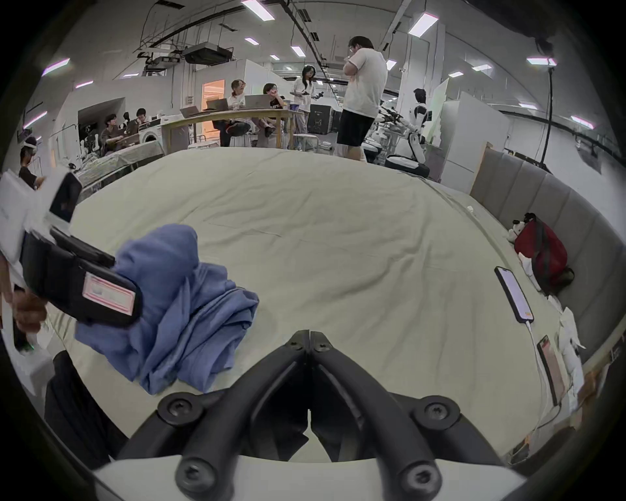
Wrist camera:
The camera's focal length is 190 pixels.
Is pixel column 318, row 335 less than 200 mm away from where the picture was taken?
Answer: Yes.
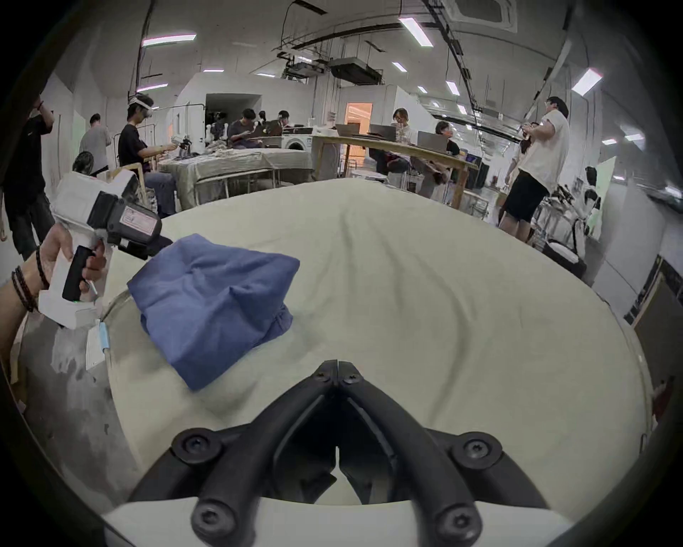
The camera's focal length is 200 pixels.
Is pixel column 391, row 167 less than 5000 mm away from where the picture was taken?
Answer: Yes.
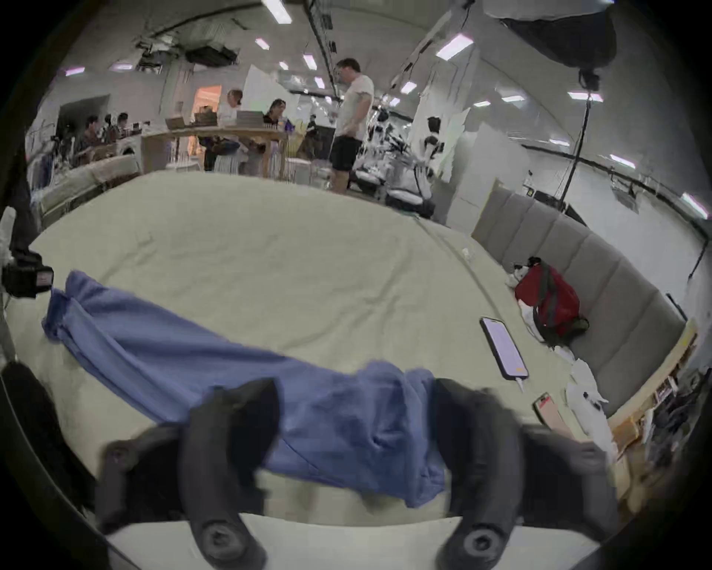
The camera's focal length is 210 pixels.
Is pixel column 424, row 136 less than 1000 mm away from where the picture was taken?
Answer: No.
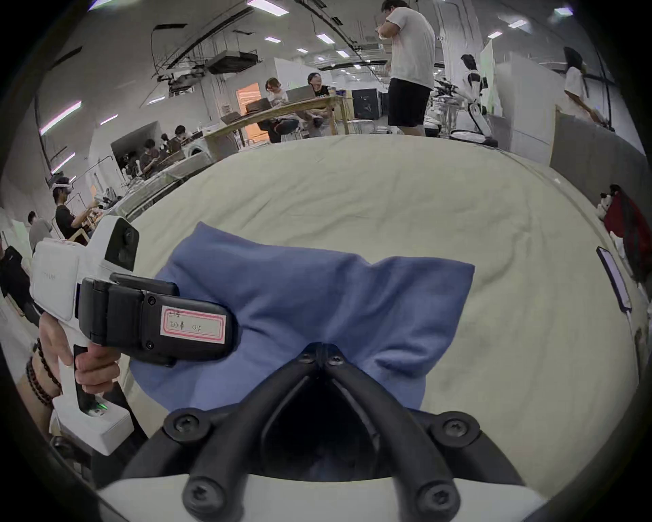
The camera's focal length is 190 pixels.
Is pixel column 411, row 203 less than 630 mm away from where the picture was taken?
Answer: Yes.
